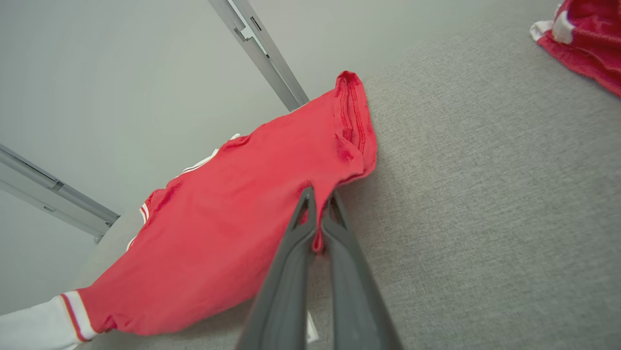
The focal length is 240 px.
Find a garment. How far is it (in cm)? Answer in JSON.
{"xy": [219, 222], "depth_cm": 27.9}
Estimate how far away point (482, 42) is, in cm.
26.4
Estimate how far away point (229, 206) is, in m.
0.288
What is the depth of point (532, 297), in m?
0.114
